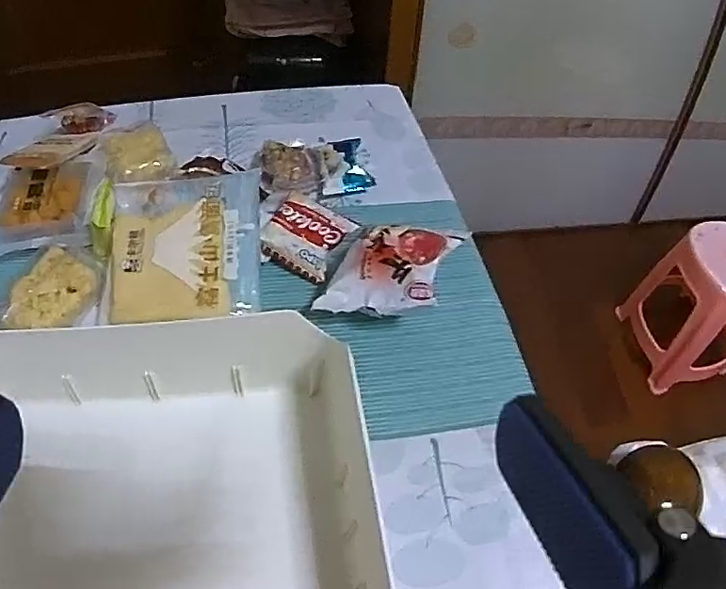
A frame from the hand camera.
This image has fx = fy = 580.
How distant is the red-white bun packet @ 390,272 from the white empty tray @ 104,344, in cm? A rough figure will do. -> roughly 21 centimetres
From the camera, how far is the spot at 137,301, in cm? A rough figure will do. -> roughly 41 centimetres
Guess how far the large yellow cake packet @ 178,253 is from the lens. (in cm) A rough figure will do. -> roughly 43 centimetres
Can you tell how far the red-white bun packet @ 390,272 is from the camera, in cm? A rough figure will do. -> roughly 42 centimetres
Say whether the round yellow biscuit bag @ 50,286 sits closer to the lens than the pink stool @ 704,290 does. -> yes
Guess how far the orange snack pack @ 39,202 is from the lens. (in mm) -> roughly 443 millimetres
